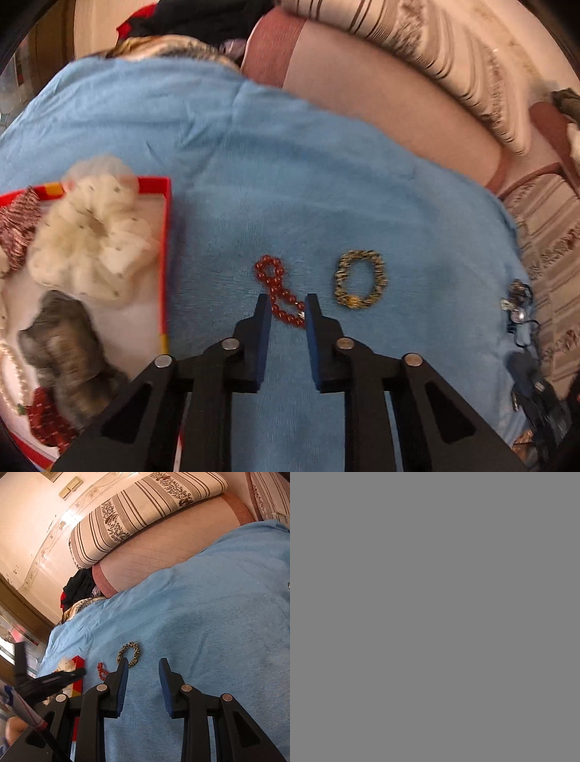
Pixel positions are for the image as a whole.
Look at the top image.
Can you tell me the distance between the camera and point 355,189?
0.258 metres

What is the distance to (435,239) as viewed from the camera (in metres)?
0.269

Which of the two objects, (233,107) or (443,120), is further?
(443,120)

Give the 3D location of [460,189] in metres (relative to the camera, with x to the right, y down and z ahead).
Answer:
(0.410, -0.128, 0.401)

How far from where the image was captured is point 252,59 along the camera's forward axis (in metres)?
0.344

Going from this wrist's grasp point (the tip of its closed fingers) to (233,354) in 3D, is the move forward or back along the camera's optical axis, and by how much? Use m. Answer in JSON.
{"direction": "back", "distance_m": 0.059}

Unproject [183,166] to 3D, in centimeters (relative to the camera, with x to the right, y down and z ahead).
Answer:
(-10.9, -7.9, 20.5)

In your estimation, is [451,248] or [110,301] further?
[451,248]

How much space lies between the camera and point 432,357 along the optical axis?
18.5 centimetres

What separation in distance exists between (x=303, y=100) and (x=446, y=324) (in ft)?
1.448

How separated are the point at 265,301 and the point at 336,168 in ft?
0.699

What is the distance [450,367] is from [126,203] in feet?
1.214

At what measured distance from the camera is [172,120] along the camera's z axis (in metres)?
0.224

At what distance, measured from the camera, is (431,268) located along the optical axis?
0.238 metres

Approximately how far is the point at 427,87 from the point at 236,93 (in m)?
0.396

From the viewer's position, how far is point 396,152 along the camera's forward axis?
1.192 feet

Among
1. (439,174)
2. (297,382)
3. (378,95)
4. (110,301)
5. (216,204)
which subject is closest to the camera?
(110,301)

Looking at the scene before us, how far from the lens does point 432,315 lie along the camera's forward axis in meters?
0.210

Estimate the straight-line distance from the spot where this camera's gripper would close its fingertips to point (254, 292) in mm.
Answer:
47

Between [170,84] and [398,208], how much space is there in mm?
407

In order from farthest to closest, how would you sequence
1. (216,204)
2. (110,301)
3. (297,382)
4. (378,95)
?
(378,95), (216,204), (297,382), (110,301)

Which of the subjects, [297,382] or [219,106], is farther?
[219,106]

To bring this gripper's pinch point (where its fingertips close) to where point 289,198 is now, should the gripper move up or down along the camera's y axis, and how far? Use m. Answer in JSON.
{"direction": "up", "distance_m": 0.079}

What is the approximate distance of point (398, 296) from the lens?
0.207 meters

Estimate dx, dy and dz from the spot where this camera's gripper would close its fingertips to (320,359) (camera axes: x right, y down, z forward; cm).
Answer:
(1.2, 0.8, -5.7)

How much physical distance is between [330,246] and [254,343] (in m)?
0.142

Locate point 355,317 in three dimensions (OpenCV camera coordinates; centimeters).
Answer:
(5.9, 6.6, 18.4)
